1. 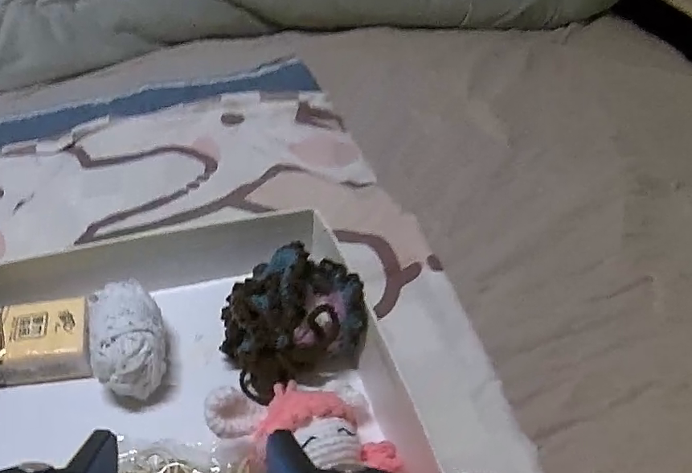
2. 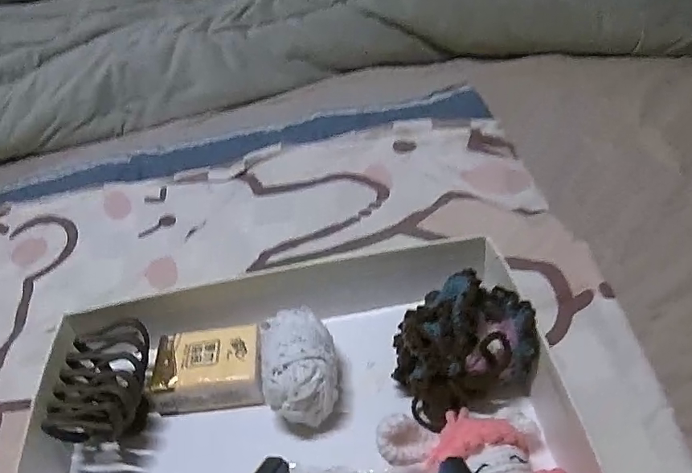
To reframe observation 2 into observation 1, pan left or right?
right
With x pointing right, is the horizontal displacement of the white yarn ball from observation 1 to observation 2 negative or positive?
positive
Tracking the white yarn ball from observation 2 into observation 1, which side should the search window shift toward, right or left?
left
